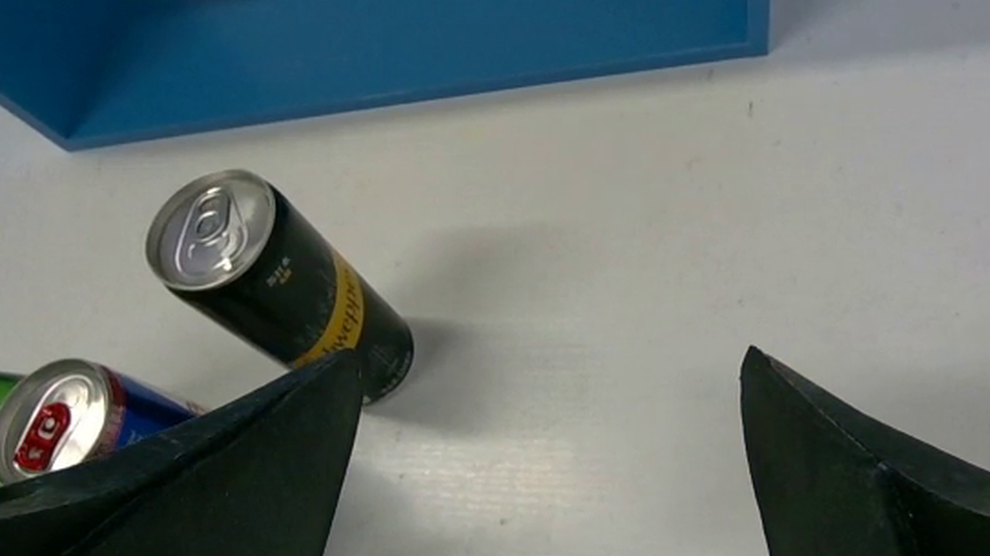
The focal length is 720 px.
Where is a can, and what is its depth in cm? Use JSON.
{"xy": [232, 248], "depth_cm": 26.5}
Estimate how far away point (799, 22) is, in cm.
43.2
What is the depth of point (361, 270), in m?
0.42
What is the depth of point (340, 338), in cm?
32.1
